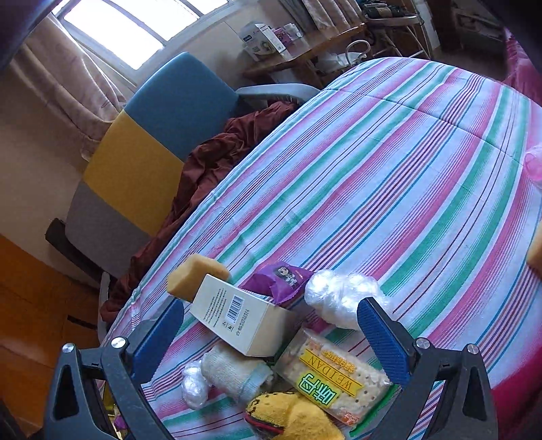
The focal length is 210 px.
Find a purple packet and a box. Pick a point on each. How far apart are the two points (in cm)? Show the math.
Purple packet: pixel (281, 279), depth ≈ 18.2 cm
Box: pixel (237, 315), depth ≈ 17.4 cm
Offset in the image plane ≈ 5.0 cm
Depth offset = 18.2 − 17.4 = 0.8 cm
Total distance = √(offset in the image plane² + depth offset²) = √(5.0² + 0.8²) = 5.1 cm
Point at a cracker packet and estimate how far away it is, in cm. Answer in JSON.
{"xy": [334, 376], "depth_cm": 12.9}
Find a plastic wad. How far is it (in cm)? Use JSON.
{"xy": [342, 298], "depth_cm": 14.3}
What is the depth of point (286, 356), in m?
0.162
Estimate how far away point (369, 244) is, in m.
0.187
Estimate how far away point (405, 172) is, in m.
0.191
